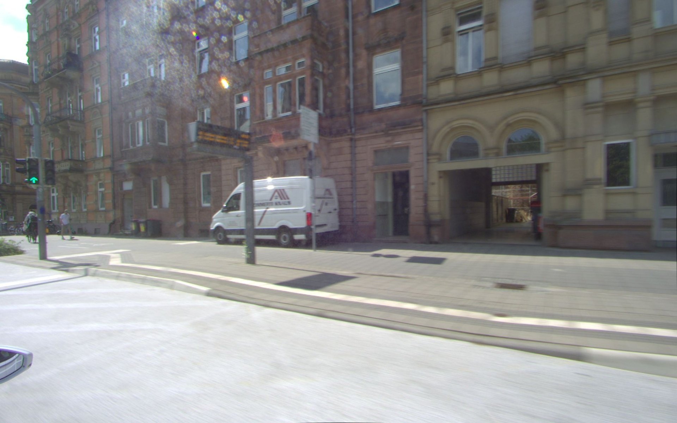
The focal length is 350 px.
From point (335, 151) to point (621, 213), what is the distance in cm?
957

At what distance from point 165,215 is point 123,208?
555cm

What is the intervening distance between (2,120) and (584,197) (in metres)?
52.8

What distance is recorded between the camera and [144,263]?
9.10m

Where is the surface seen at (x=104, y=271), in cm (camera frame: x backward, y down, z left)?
(-785, 116, 530)

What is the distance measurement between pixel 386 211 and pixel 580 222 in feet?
23.2

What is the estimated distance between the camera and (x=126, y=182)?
2389cm

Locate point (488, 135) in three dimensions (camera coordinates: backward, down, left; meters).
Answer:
(-11.49, -2.63, -4.96)

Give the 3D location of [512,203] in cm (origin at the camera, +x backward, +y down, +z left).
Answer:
(-4029, -161, -2015)

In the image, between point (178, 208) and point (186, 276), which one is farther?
point (178, 208)

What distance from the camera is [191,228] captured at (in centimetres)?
1978

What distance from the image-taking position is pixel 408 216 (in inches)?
589

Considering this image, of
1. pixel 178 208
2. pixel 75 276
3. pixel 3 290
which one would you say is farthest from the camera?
pixel 178 208

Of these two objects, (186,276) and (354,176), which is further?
(354,176)

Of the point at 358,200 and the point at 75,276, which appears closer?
the point at 75,276

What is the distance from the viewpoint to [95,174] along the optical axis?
83.5 ft

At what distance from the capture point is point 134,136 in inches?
802

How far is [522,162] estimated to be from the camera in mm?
10986

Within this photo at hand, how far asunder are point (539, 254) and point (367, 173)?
668 cm

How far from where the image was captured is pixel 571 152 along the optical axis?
33.1ft

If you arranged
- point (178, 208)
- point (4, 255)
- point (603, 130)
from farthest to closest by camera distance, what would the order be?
1. point (178, 208)
2. point (4, 255)
3. point (603, 130)

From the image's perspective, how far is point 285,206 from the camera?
1270 centimetres

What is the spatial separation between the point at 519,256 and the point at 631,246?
298cm
